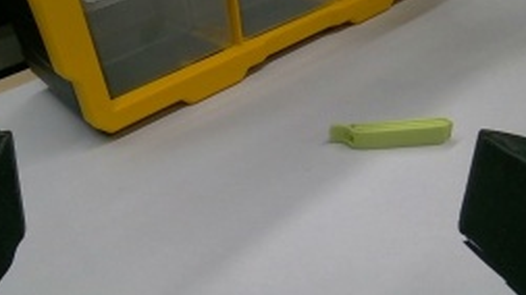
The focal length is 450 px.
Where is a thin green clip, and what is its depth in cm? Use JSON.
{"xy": [410, 131], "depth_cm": 25.9}
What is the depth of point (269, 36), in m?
0.373
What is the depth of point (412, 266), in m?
0.195
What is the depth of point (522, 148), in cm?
7.1
